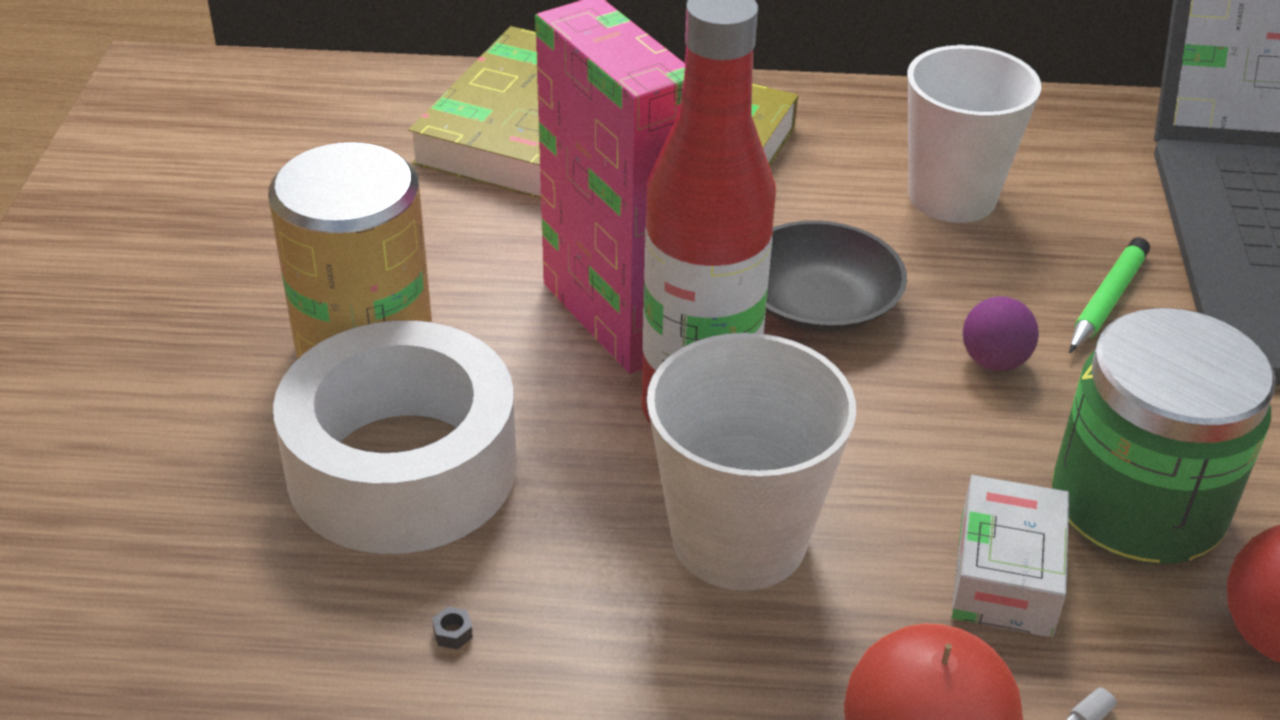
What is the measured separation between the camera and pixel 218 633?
2.249 feet

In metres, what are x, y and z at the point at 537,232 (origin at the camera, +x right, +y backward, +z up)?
(-0.061, -0.912, 0.076)

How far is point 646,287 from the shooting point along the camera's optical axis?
742mm

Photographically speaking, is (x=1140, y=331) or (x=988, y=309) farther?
(x=988, y=309)

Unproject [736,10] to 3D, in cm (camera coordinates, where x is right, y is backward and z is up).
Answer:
(4.1, -64.7, 14.7)

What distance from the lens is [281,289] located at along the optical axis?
2.848 ft

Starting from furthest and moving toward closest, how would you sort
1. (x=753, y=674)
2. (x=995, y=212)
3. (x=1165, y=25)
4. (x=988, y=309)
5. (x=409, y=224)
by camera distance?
(x=1165, y=25) → (x=995, y=212) → (x=988, y=309) → (x=409, y=224) → (x=753, y=674)

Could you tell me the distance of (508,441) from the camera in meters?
0.732

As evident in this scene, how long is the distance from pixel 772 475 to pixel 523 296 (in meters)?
0.271

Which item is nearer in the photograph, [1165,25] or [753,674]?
[753,674]

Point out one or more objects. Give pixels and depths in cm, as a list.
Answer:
- cup [747,428]: 73.3 cm

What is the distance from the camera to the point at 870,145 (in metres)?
0.988

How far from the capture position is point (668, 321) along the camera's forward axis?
0.735m

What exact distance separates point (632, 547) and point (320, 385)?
16.9 cm

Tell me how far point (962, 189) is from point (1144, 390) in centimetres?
26.0

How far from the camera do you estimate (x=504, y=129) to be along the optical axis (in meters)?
0.949

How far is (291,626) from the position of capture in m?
0.689

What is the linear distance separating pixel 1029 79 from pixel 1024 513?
0.308 m
